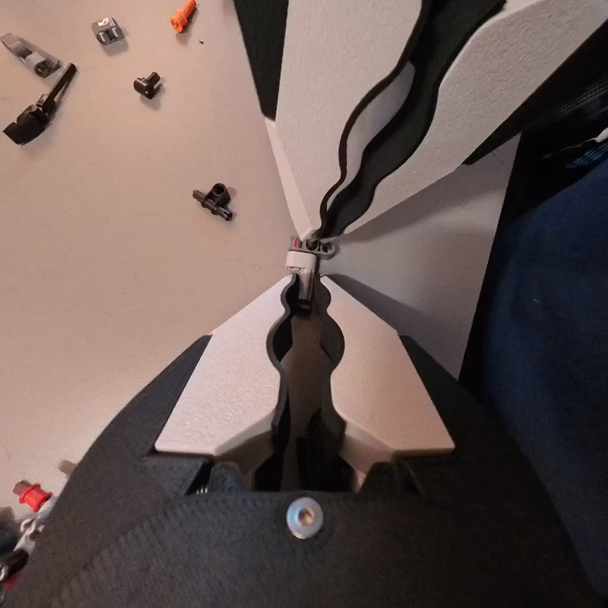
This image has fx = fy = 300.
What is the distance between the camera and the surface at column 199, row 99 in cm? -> 18.0 centimetres
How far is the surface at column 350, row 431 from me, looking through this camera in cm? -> 6.7 centimetres
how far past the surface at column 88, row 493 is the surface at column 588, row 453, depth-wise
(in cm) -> 4.8 centimetres
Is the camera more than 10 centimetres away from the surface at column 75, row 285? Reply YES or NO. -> YES
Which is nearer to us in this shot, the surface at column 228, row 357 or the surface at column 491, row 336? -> The surface at column 228, row 357
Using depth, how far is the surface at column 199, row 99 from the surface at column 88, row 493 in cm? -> 20.0 centimetres
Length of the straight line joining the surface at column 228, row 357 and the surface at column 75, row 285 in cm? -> 11.7 centimetres
